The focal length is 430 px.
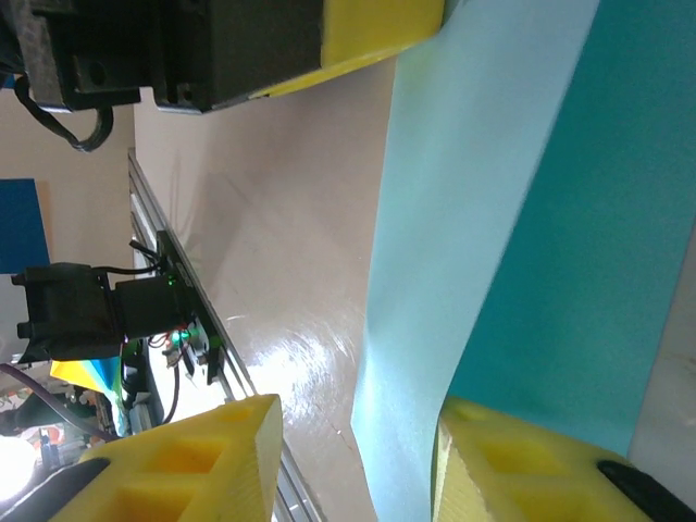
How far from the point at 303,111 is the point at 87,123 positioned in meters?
0.524

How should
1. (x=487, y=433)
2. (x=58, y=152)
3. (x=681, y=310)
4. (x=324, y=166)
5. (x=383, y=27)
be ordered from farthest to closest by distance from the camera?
(x=58, y=152) > (x=324, y=166) > (x=383, y=27) > (x=681, y=310) > (x=487, y=433)

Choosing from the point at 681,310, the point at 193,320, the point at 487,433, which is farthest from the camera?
the point at 193,320

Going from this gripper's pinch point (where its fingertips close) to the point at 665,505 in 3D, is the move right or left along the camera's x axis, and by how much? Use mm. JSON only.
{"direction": "right", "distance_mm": 39}

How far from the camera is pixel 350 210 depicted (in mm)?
191

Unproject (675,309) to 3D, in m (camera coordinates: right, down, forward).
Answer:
(0.073, 0.011, 0.093)

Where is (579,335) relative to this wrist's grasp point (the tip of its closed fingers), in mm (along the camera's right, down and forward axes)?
(60, -14, 18)

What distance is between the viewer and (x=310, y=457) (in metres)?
0.265

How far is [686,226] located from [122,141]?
2.308ft

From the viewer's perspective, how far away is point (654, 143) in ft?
0.302

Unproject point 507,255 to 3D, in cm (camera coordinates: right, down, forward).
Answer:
(4.7, -0.2, 12.5)

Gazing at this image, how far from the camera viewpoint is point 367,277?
0.187m

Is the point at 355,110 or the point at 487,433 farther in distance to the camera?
the point at 355,110

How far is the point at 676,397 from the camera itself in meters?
0.096

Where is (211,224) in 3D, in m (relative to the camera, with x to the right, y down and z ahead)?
(-0.114, -0.031, 0.362)

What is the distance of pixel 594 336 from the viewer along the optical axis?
0.358ft

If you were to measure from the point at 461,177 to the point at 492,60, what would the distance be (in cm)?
3.3

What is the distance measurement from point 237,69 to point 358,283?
0.107 meters

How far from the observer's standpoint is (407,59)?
0.477ft

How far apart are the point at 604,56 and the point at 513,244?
50 millimetres

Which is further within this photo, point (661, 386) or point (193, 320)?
point (193, 320)

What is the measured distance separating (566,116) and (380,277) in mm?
87

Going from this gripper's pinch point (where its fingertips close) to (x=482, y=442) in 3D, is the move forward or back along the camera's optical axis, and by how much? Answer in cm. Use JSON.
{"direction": "back", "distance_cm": 2.4}

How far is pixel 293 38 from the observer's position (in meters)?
0.109

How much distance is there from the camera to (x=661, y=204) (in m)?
0.093

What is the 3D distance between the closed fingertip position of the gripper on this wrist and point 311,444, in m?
0.186

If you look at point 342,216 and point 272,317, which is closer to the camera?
point 342,216
